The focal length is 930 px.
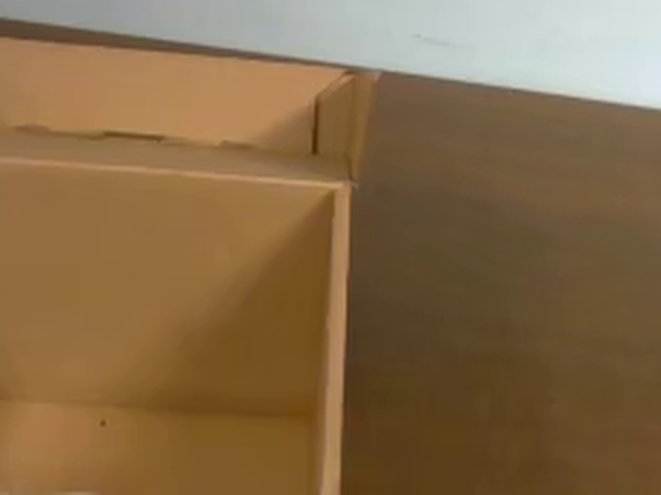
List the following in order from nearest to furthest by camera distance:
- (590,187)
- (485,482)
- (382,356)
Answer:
(485,482), (382,356), (590,187)

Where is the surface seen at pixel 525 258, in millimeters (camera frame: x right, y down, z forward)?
(94, 6, 444)

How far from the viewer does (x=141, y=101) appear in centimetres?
42.2

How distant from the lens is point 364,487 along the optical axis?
319 mm

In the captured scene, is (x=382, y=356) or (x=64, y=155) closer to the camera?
(x=64, y=155)

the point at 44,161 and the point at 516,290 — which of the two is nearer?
the point at 44,161

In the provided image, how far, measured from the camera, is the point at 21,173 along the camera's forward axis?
295mm

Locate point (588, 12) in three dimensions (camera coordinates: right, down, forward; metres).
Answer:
(0.162, -0.147, 0.580)

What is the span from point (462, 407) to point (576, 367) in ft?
0.19

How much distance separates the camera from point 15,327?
12.87 inches

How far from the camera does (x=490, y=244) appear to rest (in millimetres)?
452

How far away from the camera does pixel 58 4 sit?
646mm

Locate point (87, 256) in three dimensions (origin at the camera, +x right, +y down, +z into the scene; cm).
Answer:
(-8.0, 0.3, 31.0)

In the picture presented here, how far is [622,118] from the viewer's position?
58.3cm

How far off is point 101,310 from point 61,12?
390 millimetres

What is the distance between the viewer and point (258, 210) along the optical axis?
11.67 inches

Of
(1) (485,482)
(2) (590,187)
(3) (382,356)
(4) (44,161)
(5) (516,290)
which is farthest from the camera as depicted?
(2) (590,187)

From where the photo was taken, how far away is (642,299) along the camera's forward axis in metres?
0.42

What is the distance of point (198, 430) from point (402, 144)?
0.824ft

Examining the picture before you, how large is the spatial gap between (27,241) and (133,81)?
0.13 meters

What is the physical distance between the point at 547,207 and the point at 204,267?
236 millimetres

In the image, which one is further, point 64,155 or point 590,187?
point 590,187

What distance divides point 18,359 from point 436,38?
37.2cm
